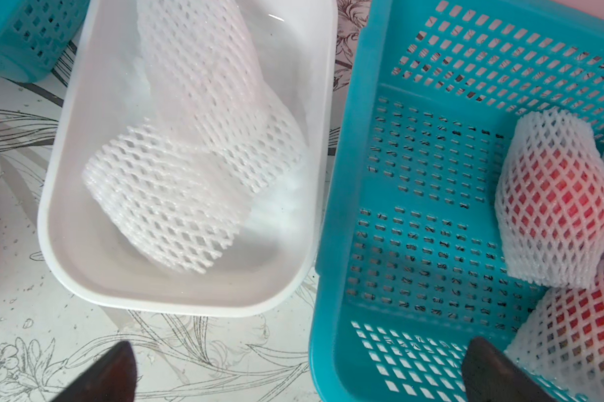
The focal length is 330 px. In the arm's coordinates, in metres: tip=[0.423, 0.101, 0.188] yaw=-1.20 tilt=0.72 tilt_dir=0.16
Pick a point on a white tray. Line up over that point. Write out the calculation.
White tray: pixel (59, 208)
Where the gripper would land: (268, 307)
Gap right in the picture ~ -0.124 m
Gap up in the picture ~ 0.053 m
Picture right, in the arm's axes = (cos(yaw), sin(yaw)) = (cos(-1.20), sin(-1.20)) = (0.362, -0.932)
Picture up, in the arm's axes = (-sin(yaw), cos(yaw)) = (0.932, 0.362)
Move = gap right * picture right + gap up * picture up = -0.124 * (0.362, -0.932) + 0.053 * (0.932, 0.362) = (0.005, 0.135) m
Goal = tip + move = (0.423, 0.101) + (0.005, 0.135) = (0.428, 0.236) m
Distance to move = sqrt(0.005**2 + 0.135**2) = 0.135 m
Lined up already (within 0.02 m)? 0.135 >= 0.02, so no
